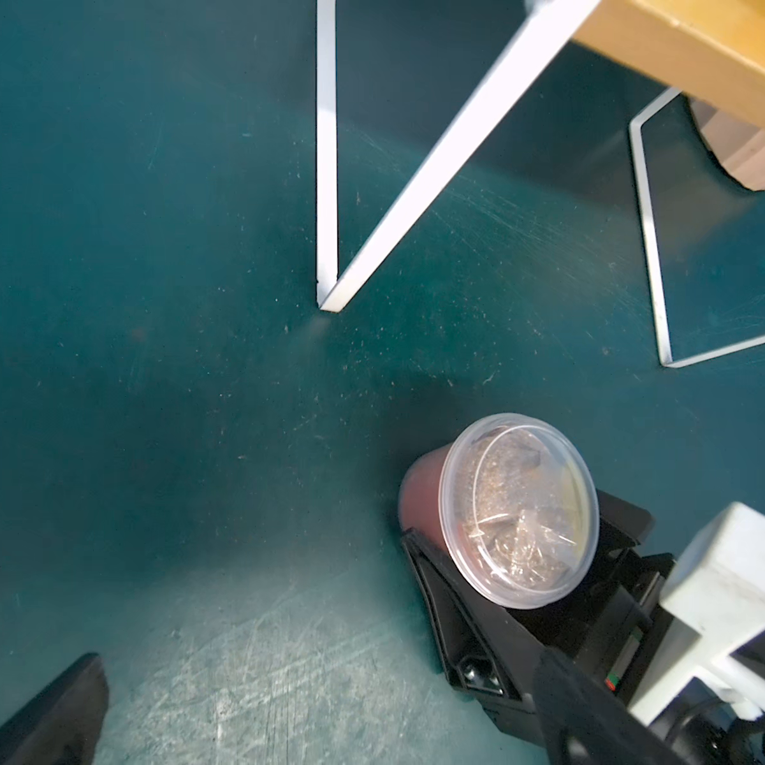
Could you tell me whether the seed container would fit into a gap 40 mm wide? -> no
